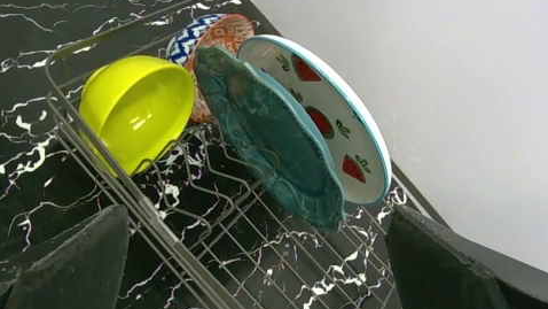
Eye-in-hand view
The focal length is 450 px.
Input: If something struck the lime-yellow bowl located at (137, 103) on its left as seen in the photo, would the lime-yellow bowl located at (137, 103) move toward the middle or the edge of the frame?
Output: the middle
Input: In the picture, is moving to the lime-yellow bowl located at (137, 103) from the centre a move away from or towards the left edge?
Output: towards
